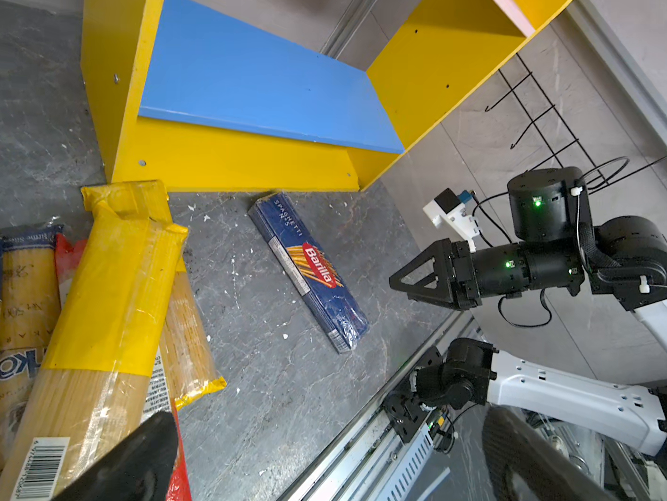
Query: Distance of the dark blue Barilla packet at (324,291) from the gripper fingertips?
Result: Estimated at 0.407 meters.
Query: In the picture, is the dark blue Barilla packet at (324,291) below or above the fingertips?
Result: The dark blue Barilla packet at (324,291) appears above the fingertips in the picture.
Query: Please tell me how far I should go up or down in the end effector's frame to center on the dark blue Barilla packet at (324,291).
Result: You'd move 0.193 meters down.
